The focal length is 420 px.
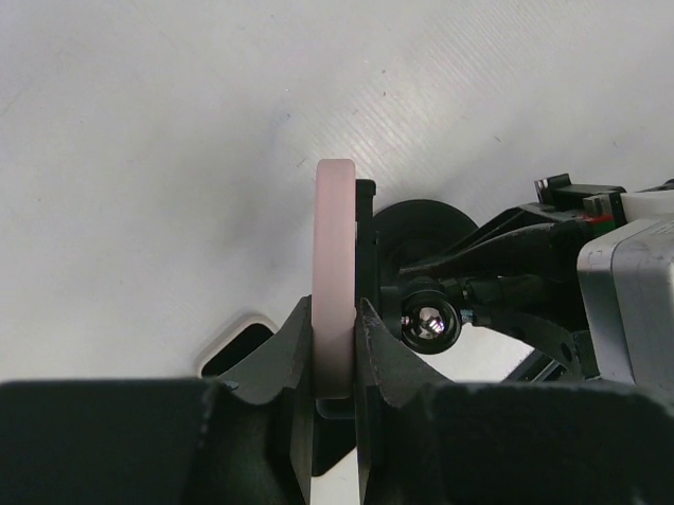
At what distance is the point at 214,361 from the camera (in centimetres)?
33.6

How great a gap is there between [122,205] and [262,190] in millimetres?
107

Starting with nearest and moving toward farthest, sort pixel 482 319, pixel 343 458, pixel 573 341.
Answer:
pixel 573 341 < pixel 482 319 < pixel 343 458

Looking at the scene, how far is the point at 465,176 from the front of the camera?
0.35 metres

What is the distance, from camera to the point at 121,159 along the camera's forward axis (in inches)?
12.34

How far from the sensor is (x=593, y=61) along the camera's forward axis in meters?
0.34

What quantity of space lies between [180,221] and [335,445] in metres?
0.23

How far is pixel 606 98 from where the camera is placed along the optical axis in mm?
349

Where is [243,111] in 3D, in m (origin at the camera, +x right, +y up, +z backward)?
(-0.071, 0.107, -0.318)

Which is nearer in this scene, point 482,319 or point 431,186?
point 482,319

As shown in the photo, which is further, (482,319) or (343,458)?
(343,458)

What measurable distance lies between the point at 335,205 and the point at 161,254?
24.5cm

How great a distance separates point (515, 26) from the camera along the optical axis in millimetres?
332

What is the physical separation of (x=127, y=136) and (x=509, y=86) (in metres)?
0.30

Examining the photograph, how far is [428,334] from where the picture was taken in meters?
0.17

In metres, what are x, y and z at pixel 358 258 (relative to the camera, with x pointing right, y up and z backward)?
(0.009, -0.003, -0.168)

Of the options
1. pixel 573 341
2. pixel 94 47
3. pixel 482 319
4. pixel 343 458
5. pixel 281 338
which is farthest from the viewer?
pixel 343 458

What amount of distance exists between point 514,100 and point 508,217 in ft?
0.52

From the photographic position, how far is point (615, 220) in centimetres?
14.9

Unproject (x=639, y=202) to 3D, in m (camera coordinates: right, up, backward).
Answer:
(0.109, 0.018, -0.148)

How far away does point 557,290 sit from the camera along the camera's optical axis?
17.5 centimetres

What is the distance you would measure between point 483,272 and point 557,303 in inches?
1.57

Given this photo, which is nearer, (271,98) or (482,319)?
(482,319)
